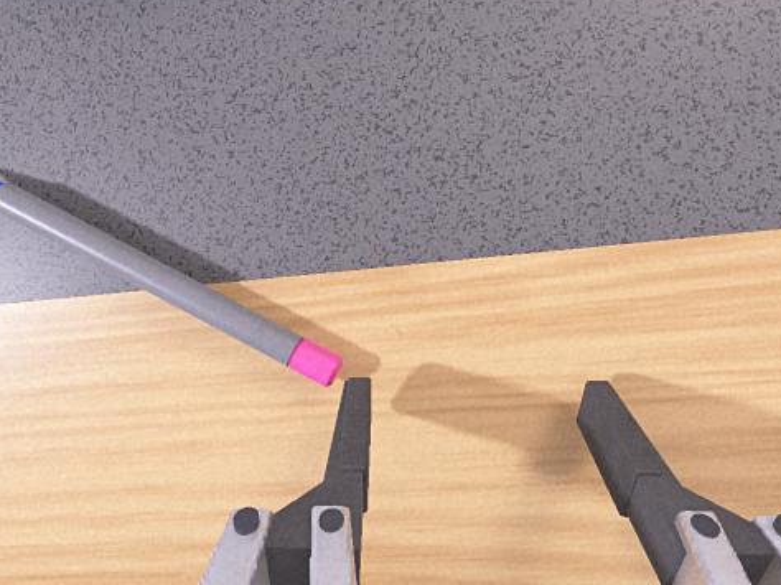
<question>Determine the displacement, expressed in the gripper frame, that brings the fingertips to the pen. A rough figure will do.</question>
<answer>9 centimeters to the left / 2 centimeters up / 2 centimeters forward</answer>
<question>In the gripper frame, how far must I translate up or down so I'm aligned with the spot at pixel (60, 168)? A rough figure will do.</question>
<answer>5 centimeters up</answer>
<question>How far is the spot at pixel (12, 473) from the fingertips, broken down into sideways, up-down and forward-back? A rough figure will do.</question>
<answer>14 centimeters to the left / 4 centimeters down / 1 centimeter forward</answer>
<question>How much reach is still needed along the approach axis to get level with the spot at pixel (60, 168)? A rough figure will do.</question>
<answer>Approx. 5 centimeters</answer>
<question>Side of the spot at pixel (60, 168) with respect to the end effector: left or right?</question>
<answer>Left</answer>
